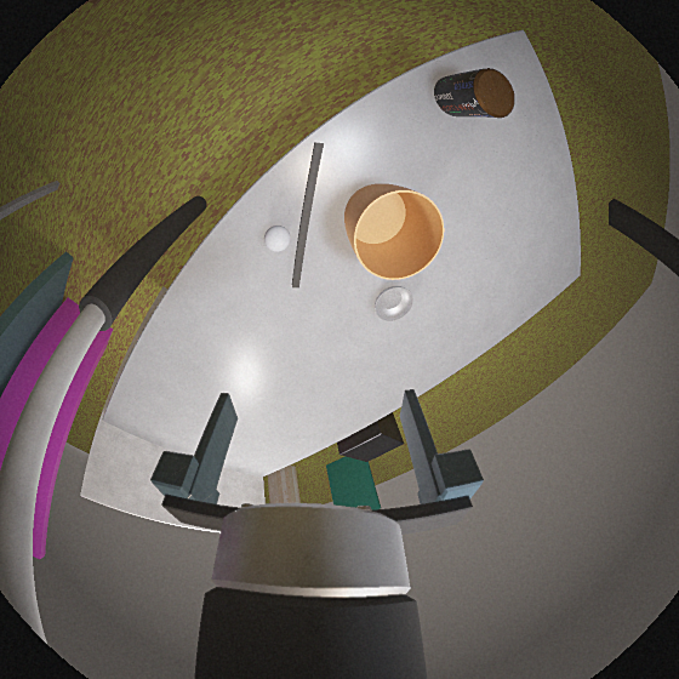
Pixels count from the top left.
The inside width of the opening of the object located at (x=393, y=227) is 5 inches.
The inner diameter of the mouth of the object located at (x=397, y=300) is 3 inches.
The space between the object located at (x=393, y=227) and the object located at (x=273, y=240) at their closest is 3 inches.
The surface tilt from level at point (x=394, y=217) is 0°.
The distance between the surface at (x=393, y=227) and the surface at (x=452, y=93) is 10 inches.
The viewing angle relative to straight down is 44°.
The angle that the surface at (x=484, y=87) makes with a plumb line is 89°.
